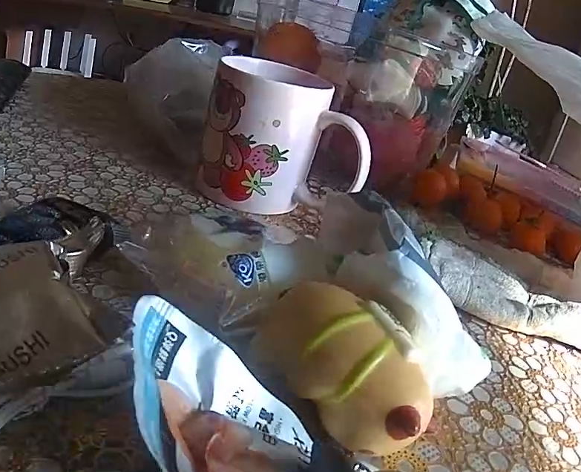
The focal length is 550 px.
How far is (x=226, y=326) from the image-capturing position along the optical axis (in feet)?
0.712

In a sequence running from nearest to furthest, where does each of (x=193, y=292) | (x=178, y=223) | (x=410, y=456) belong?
(x=410, y=456) < (x=193, y=292) < (x=178, y=223)

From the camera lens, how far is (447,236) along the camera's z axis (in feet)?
1.387

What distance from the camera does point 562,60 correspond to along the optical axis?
37.8cm

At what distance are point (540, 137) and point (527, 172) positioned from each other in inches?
51.30

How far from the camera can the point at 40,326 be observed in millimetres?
153

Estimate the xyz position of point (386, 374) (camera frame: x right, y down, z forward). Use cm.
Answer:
(3.4, 4.8, 18.8)

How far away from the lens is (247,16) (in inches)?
69.38

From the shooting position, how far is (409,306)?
0.214m

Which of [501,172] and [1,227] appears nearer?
[1,227]

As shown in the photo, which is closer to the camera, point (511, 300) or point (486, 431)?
point (486, 431)

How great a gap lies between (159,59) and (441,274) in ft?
0.925

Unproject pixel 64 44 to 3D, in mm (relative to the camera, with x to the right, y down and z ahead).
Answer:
(-764, -695, 1743)

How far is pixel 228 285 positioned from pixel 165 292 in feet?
0.136

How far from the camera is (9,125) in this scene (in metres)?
0.424

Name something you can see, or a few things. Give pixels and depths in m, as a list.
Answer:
- snack packet [225, 424]: 0.127 m

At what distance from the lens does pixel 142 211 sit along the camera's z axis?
1.109 ft

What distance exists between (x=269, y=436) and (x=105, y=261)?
17.3 centimetres
